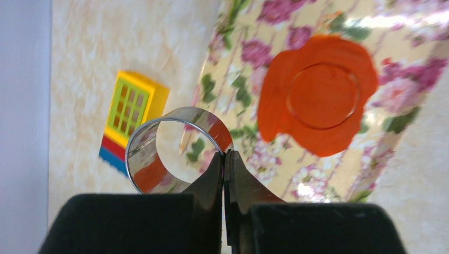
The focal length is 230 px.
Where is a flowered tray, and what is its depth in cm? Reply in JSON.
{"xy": [398, 27], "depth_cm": 20.2}
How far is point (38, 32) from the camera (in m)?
0.394
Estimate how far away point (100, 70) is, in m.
0.358
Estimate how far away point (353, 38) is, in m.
0.217
